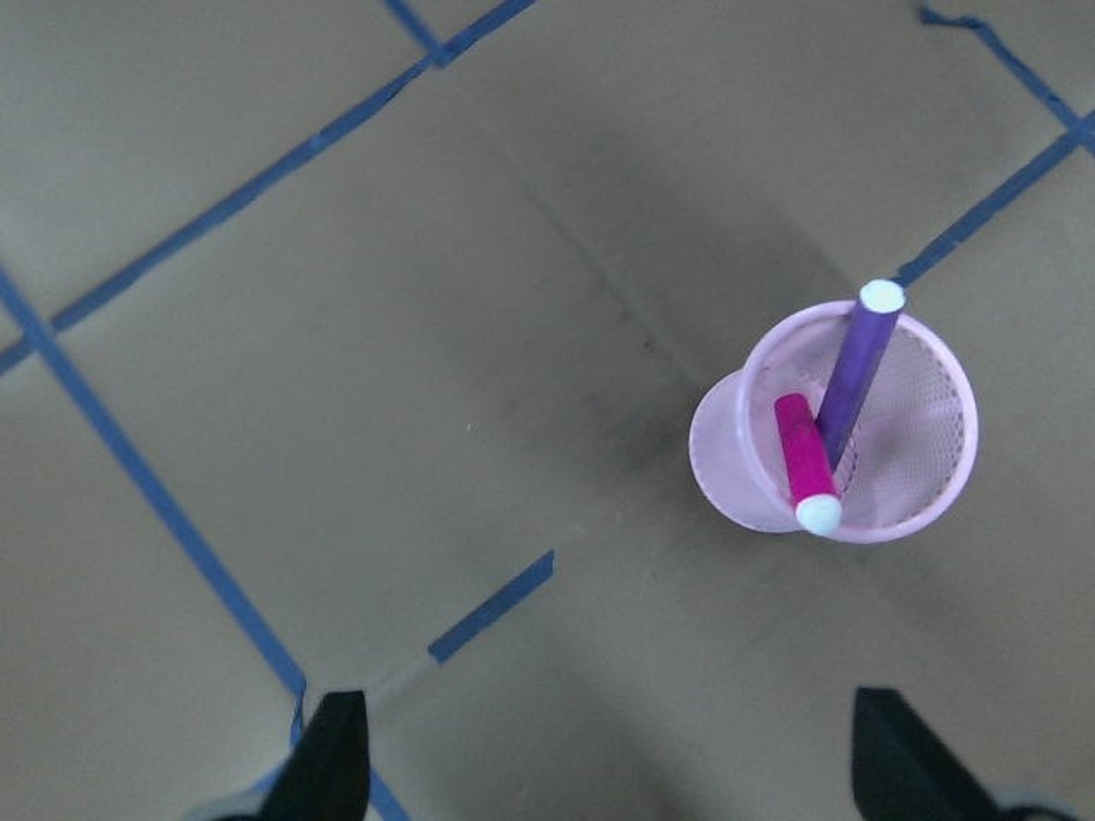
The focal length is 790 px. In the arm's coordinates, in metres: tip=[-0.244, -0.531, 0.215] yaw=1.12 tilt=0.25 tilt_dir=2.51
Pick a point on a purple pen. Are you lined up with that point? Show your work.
Purple pen: at (876, 312)
Going straight down, the gripper lands at: (559, 596)
Offset right in the image ≈ 0.090 m
Offset up in the image ≈ 0.098 m
Image right, in the arm's axes = (cos(yaw), sin(yaw)) = (cos(1.12), sin(1.12)) = (0.436, 0.900)
Image up, in the arm's axes = (-sin(yaw), cos(yaw)) = (-0.900, 0.436)
Move = offset right × image right + offset up × image up = 0.090 × (0.436, 0.900) + 0.098 × (-0.900, 0.436) = (-0.049, 0.124) m
New position = tip + move = (-0.244, -0.531) + (-0.049, 0.124) = (-0.293, -0.407) m
Distance to move = √((-0.049)² + 0.124²) = 0.133 m
Lined up (within 0.02 m)? 0.133 ≥ 0.02, so no
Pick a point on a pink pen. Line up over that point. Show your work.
Pink pen: at (815, 500)
Going straight down, the gripper lands at: (559, 596)
Offset right in the image ≈ 0.085 m
Offset up in the image ≈ 0.042 m
Image right, in the arm's axes = (cos(yaw), sin(yaw)) = (cos(1.12), sin(1.12)) = (0.436, 0.900)
Image up, in the arm's axes = (-sin(yaw), cos(yaw)) = (-0.900, 0.436)
Move = offset right × image right + offset up × image up = 0.085 × (0.436, 0.900) + 0.042 × (-0.900, 0.436) = (-0.001, 0.095) m
New position = tip + move = (-0.244, -0.531) + (-0.001, 0.095) = (-0.245, -0.436) m
Distance to move = √((-0.001)² + 0.095²) = 0.095 m
Lined up before moving (within 0.02 m)? 0.095 ≥ 0.02, so no
